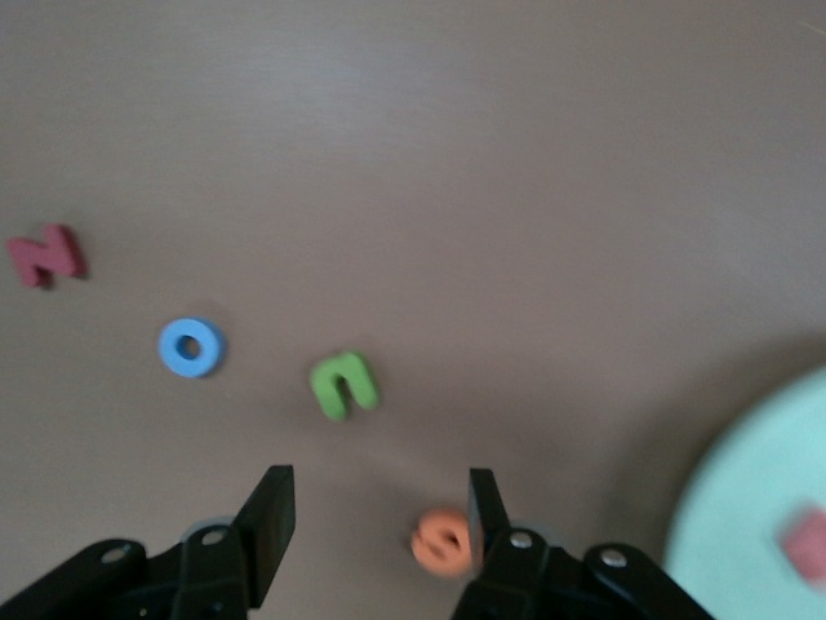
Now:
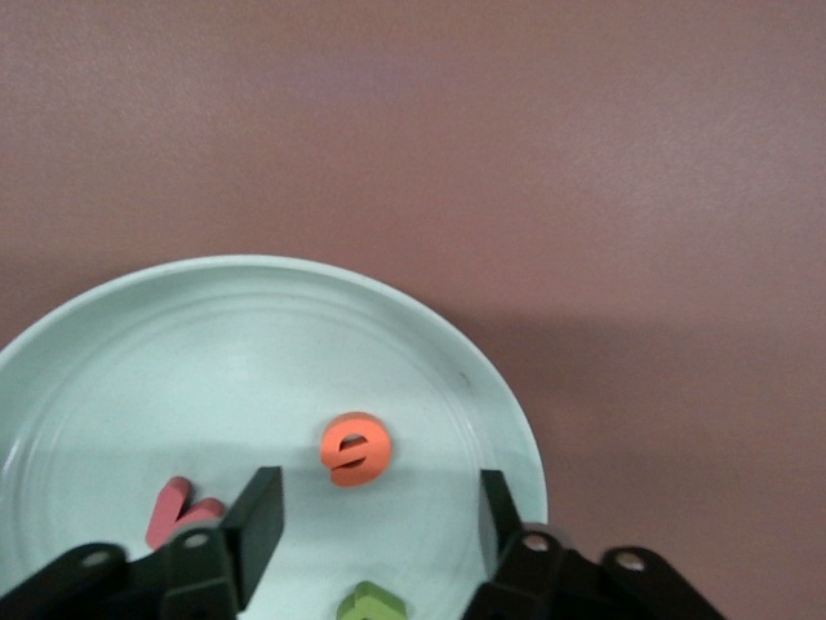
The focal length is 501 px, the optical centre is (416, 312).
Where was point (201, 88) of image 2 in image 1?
out of view
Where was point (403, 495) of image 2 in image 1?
out of view
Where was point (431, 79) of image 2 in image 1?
out of view
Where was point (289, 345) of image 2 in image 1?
out of view
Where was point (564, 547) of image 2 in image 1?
on the gripper
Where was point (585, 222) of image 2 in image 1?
out of view
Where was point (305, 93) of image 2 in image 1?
out of view
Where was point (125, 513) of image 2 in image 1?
[762, 521]
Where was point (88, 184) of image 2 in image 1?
out of view
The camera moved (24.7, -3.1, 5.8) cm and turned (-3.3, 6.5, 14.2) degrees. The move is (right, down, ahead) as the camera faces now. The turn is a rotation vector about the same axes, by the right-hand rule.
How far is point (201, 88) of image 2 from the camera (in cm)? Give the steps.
Same point in image 1: out of view, so can't triangulate
Depth by eye ≈ 16.2 cm
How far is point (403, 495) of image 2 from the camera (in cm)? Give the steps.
Same point in image 1: out of view, so can't triangulate
Depth by eye ≈ 19.1 cm
